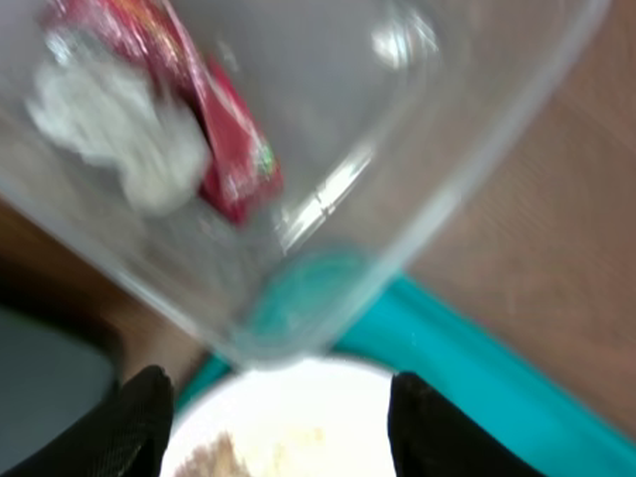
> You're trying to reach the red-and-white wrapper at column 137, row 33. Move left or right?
left
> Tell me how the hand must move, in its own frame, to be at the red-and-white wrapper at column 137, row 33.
left 0.060 meters, up 0.061 meters, forward 0.137 meters
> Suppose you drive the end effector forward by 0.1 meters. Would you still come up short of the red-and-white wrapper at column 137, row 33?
yes
